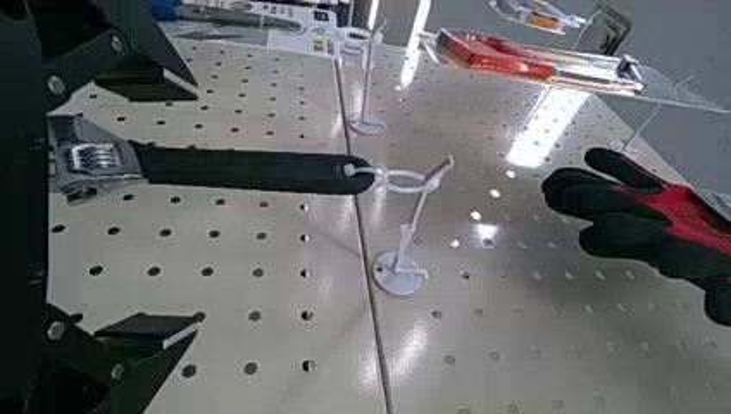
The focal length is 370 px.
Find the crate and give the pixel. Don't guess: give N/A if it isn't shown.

N/A

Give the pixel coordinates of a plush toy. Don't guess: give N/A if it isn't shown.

N/A

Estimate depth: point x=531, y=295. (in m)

0.260 meters.

